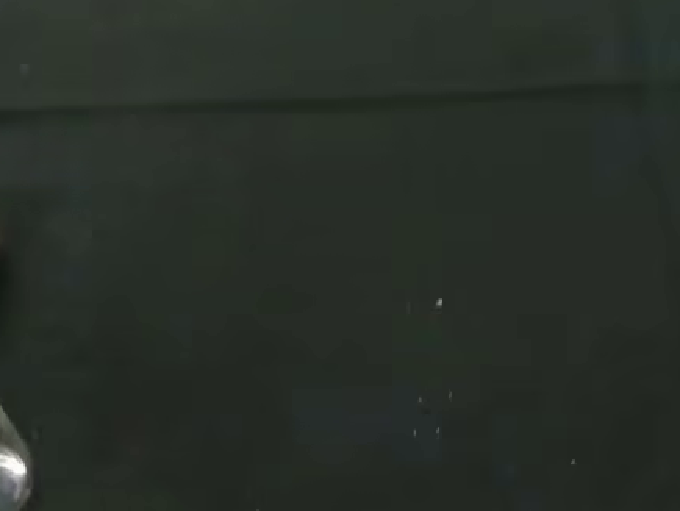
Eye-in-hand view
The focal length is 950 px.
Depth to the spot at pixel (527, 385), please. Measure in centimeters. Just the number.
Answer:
47.8
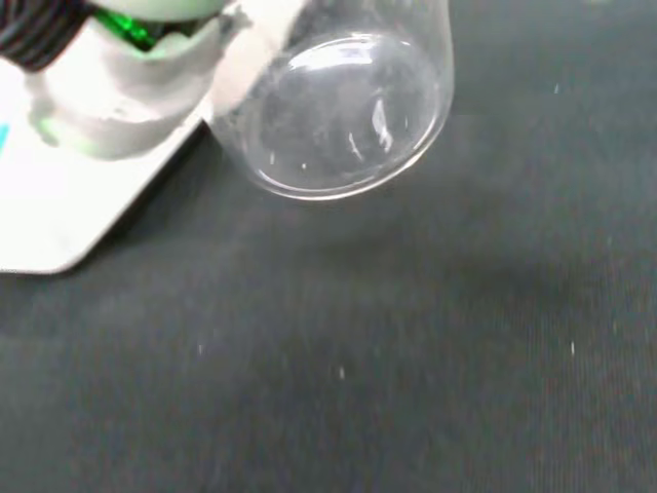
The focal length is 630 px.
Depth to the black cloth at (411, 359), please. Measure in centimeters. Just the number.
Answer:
12.3
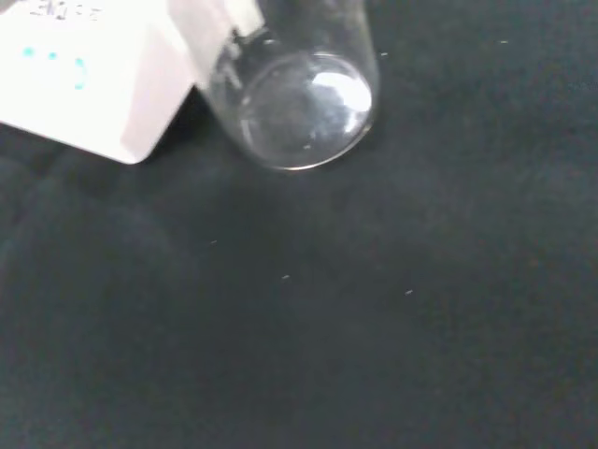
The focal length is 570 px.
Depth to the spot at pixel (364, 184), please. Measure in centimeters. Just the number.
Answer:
20.7
